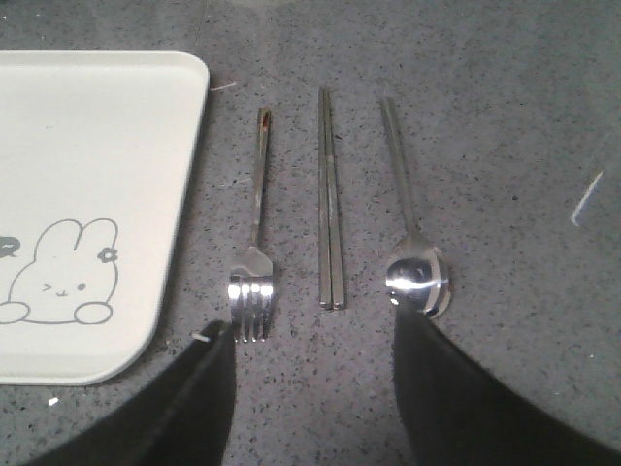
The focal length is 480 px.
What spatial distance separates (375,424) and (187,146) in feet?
0.72

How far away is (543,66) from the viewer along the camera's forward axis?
0.39 meters

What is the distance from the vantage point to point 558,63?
0.39 meters

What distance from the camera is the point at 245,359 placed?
24.9 centimetres

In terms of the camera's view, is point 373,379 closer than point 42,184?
Yes

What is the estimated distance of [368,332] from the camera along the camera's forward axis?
10.12 inches

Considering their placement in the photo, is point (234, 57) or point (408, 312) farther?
point (234, 57)

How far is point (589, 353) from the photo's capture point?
0.25 m

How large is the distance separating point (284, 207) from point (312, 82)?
0.424ft

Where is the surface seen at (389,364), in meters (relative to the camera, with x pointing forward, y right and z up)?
(0.247, 0.042, -0.073)

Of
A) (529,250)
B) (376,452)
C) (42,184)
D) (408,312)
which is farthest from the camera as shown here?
(42,184)

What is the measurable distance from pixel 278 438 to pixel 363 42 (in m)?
0.33

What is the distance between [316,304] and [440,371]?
0.604ft

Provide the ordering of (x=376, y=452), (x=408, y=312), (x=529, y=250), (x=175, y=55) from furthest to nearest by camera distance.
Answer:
1. (x=175, y=55)
2. (x=529, y=250)
3. (x=408, y=312)
4. (x=376, y=452)

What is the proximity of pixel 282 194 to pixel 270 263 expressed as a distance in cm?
5.4

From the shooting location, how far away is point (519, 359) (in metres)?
0.25

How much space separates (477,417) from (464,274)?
0.22 metres

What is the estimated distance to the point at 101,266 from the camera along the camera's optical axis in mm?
282

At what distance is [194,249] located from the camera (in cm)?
29.1

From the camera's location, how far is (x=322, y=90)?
377 mm

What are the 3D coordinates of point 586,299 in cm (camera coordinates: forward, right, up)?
(26.7, 15.4, -4.3)

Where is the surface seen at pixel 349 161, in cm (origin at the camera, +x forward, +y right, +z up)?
(33.2, 2.9, 4.2)
